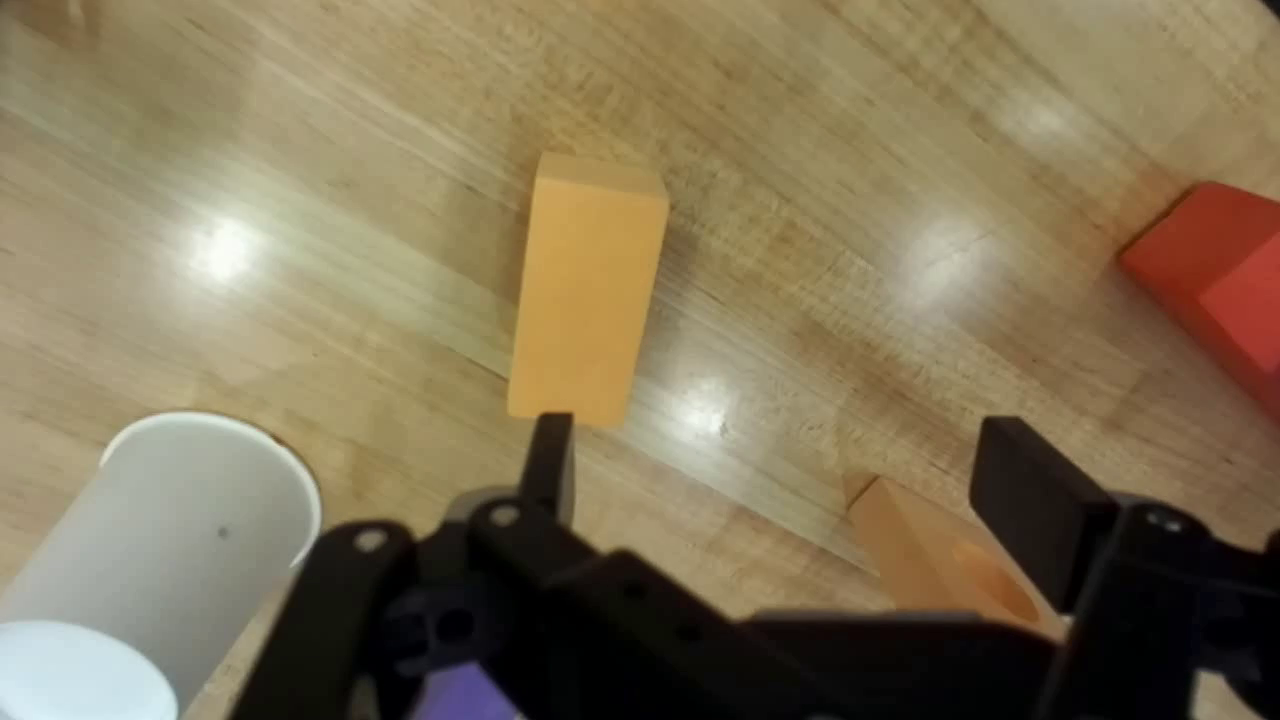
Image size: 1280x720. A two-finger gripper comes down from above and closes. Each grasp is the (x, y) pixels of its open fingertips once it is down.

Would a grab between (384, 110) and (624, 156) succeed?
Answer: No

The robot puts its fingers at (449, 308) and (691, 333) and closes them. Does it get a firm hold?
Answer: Yes

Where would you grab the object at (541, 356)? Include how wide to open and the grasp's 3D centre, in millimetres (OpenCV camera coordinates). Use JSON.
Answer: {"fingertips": [[488, 263], [670, 289]], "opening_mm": 59, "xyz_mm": [-19, -27, 234]}

